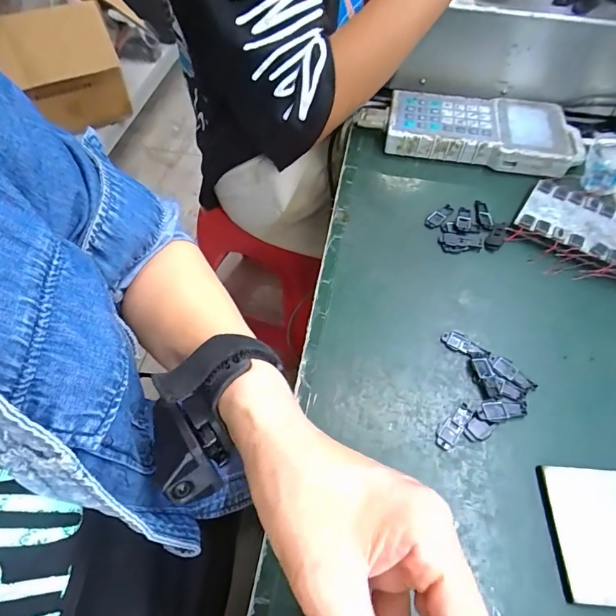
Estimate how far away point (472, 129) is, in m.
0.486
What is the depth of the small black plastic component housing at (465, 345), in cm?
35.8
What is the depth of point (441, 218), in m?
0.442
